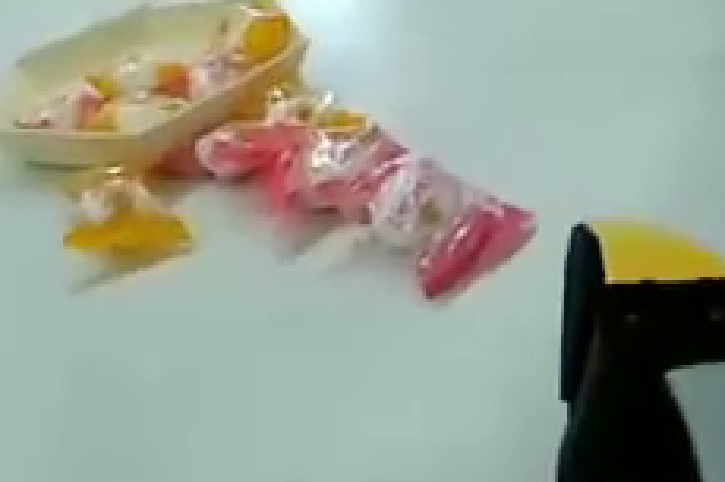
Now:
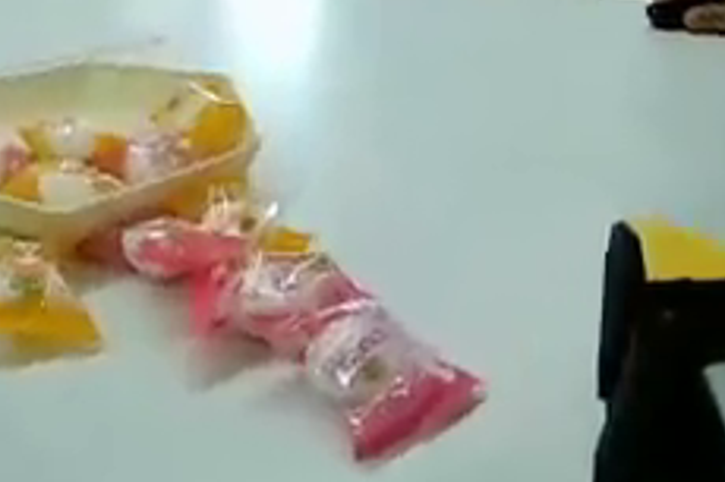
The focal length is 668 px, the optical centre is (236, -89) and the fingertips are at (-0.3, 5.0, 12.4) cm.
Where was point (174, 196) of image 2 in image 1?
[237, 103]
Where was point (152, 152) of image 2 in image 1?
[211, 71]
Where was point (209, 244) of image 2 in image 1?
[273, 135]
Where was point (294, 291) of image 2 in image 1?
[351, 158]
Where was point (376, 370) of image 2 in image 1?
[433, 212]
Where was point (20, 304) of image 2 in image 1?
[114, 220]
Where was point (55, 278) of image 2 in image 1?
[141, 192]
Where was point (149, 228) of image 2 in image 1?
[219, 133]
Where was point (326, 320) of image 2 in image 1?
[382, 176]
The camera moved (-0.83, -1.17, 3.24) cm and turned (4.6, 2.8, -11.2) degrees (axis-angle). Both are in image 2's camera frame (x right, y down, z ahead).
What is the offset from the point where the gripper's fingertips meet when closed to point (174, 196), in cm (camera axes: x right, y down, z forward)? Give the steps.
In image 1: (237, 103)
Lens distortion: too large to triangulate
Depth ~ 28.9 cm
Right of the camera ~ -2.8 cm
Down from the camera ~ 13.2 cm
Offset = (right, down, depth) - fingertips = (-2.8, 13.2, 28.9) - (-0.3, 5.0, 12.4) = (-2.5, 8.2, 16.5) cm
If I closed now, would that point be between the fingertips? no
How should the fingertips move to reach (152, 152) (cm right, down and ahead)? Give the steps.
In image 1: (211, 71)
Lens distortion: too large to triangulate
Depth ~ 32.9 cm
Right of the camera ~ -4.3 cm
Down from the camera ~ 12.5 cm
Offset = (right, down, depth) - fingertips = (-4.3, 12.5, 32.9) - (-0.3, 5.0, 12.4) = (-4.0, 7.5, 20.5) cm
If I closed now, would that point be between the fingertips? no
